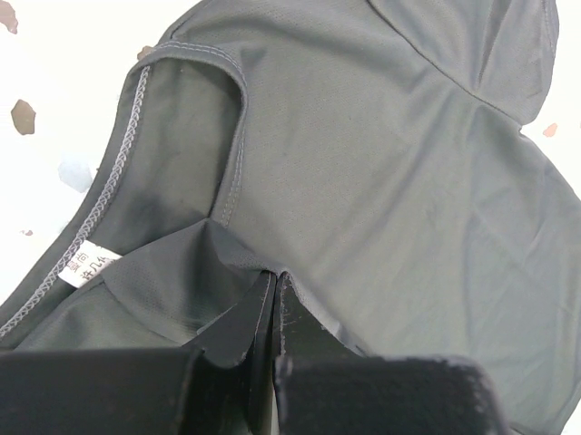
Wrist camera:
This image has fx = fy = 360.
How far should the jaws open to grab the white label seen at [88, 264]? About 1.4 cm
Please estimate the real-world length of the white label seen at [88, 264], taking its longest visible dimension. About 2.3 cm
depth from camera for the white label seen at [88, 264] About 16.6 cm
